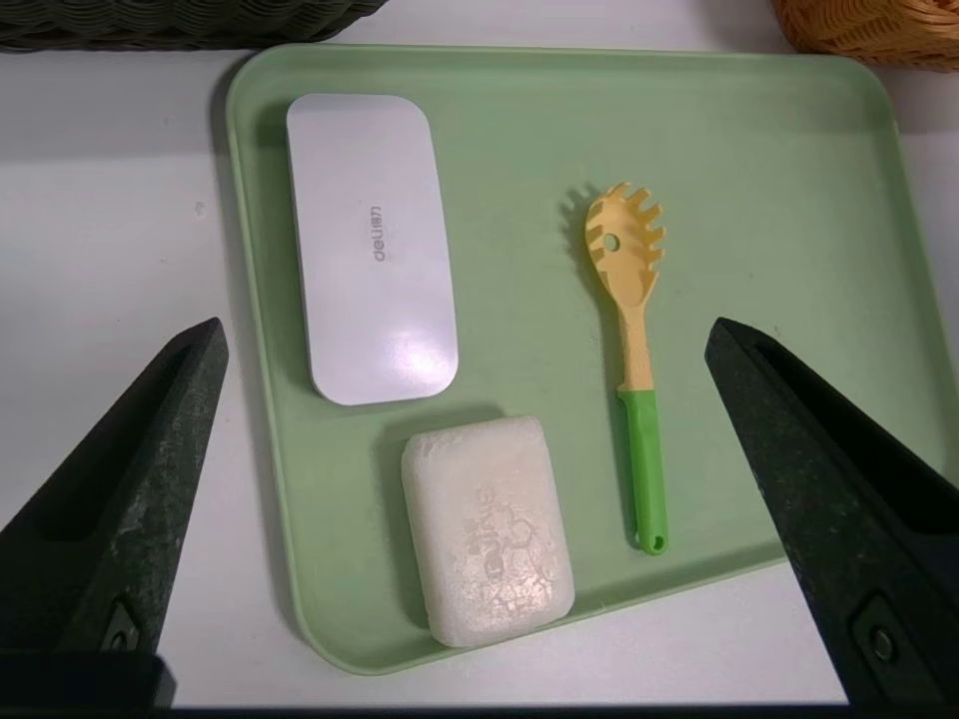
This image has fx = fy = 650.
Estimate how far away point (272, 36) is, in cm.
27.7
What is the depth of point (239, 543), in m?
0.261
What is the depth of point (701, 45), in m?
0.364
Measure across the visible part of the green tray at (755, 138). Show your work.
Actual span: about 27.5 cm
Edge pixels: (563, 51), (642, 600)
Apparent span = sqrt((642 - 563)^2 + (600 - 51)^2) = 555 px
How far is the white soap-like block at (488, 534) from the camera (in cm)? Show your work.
Actual span: about 8.6 cm
Edge pixels: (467, 426), (508, 638)
Apparent span = sqrt((508 - 467)^2 + (638 - 426)^2) = 216 px
Depth = focal length * actual span / apparent span = 650 * 8.6 / 216 = 25.9 cm
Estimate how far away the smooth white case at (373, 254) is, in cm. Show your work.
Actual span: about 12.9 cm
Edge pixels: (358, 94), (387, 401)
Apparent span = sqrt((387 - 358)^2 + (401 - 94)^2) = 308 px
Depth = focal length * actual span / apparent span = 650 * 12.9 / 308 = 27.2 cm
